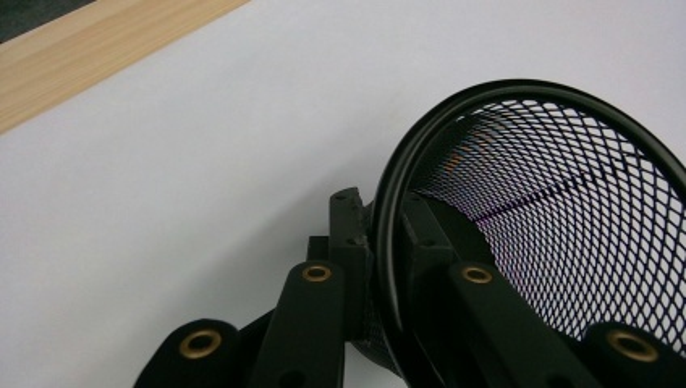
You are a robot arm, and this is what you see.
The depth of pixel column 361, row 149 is 22.3 centimetres.
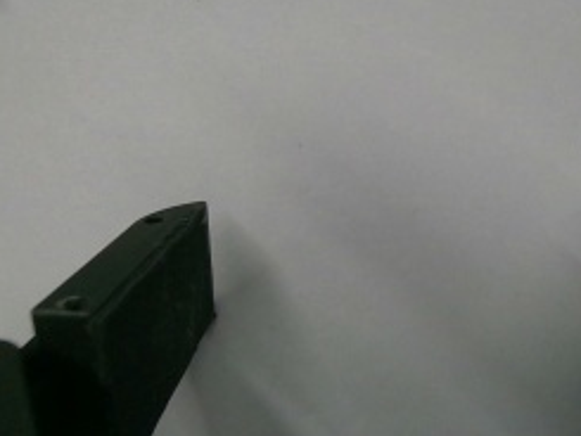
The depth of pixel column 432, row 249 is 10.4 centimetres.
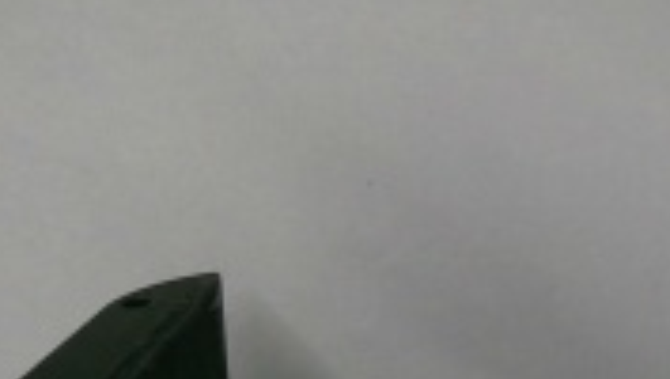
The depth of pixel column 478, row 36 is 13.3 centimetres.
